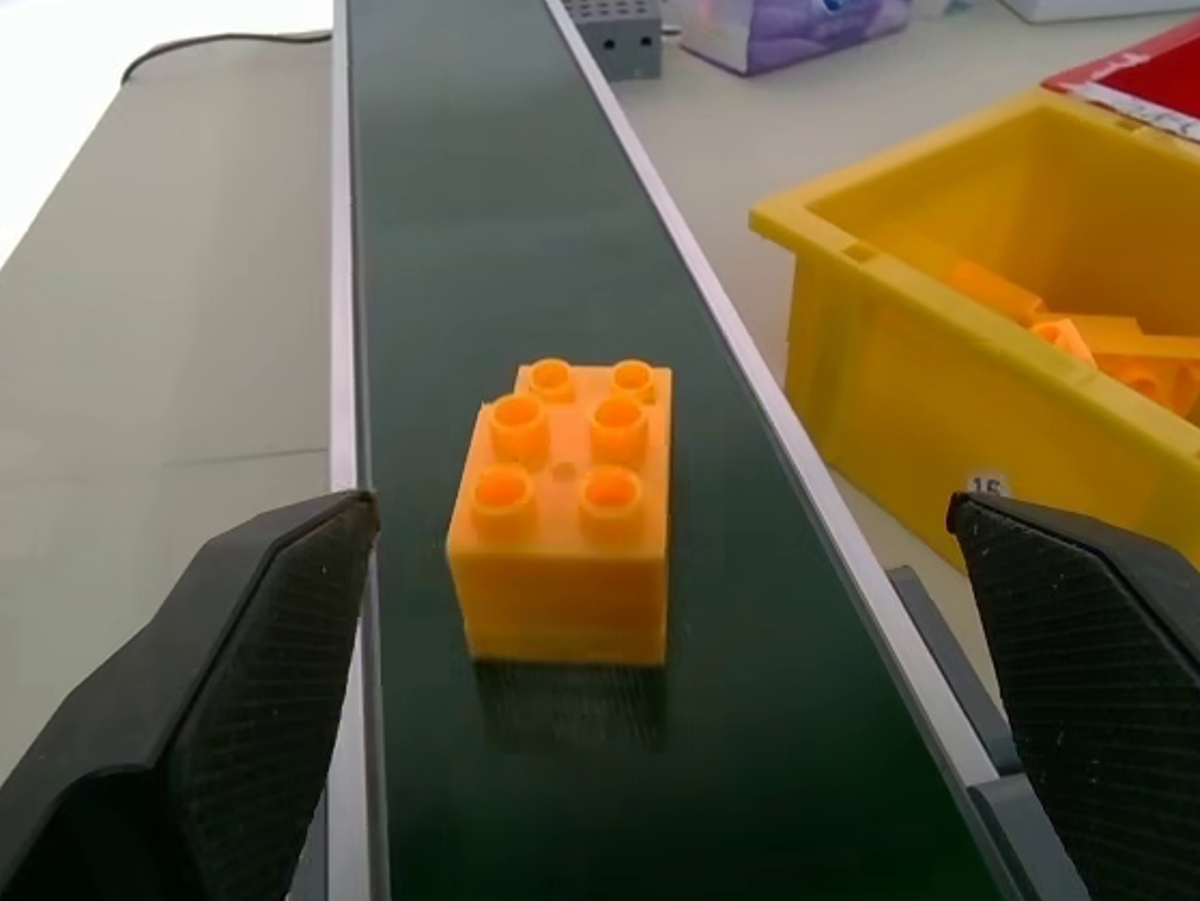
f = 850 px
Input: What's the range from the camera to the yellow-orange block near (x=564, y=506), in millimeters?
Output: ~122 millimeters.
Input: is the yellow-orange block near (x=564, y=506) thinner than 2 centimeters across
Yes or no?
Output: No.
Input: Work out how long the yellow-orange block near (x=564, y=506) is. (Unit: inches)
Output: ~1.9 inches.
